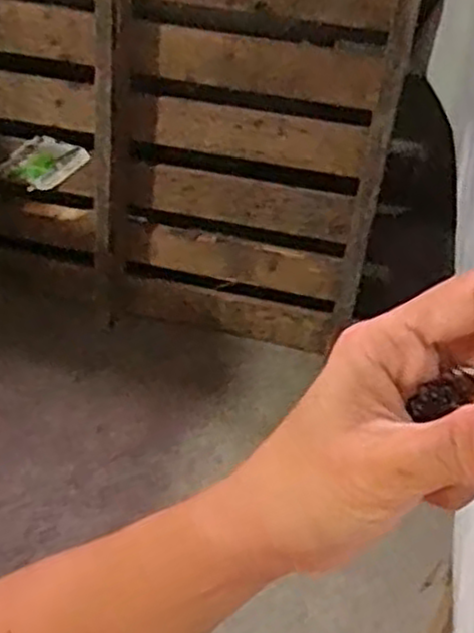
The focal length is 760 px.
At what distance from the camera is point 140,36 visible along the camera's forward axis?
1.24 meters

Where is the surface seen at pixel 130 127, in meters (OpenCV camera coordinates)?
(-0.193, -0.341, 1.372)

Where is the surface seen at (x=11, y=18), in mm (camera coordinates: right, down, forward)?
(-393, -519, 1314)

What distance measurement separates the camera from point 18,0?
1310mm

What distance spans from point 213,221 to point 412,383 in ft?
4.06

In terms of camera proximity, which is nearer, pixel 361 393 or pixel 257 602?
pixel 361 393

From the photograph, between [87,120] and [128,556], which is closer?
[128,556]

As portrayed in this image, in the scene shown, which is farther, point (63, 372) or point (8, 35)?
point (63, 372)

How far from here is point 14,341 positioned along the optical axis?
151.2 centimetres

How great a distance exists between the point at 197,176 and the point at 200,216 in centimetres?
8.0

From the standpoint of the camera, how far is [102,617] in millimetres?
307

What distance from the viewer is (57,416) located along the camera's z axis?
4.719ft

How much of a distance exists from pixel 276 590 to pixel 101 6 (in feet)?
3.17

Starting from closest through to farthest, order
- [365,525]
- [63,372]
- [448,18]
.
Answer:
[365,525], [448,18], [63,372]

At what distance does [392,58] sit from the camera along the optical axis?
1.16 m

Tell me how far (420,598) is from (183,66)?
0.95 meters

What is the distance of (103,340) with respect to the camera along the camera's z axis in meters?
1.51

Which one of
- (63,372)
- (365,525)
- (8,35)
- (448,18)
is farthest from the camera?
(63,372)

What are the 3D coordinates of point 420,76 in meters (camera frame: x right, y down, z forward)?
(0.296, -0.388, 1.244)

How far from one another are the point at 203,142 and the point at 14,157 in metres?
0.37

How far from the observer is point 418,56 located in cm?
121.2

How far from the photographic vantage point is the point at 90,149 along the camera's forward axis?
1416mm

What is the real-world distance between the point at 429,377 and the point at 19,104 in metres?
1.29
